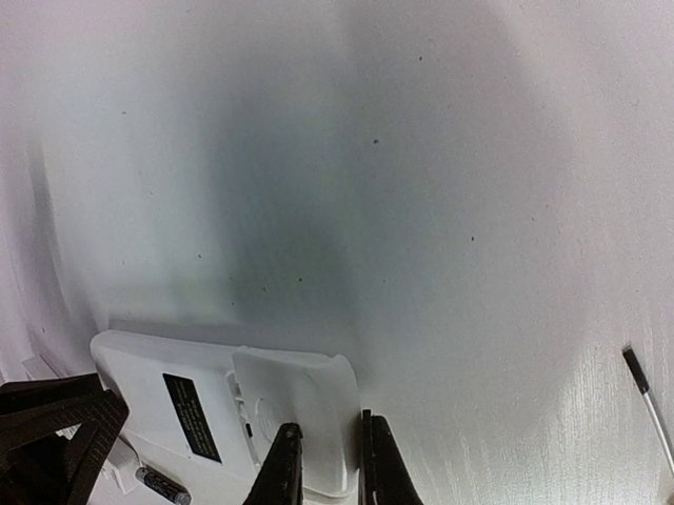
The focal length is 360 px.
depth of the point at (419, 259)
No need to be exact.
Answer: 9 cm.
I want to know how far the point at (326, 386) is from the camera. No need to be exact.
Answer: 8 cm.
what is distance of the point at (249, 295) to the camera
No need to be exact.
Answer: 12 cm.
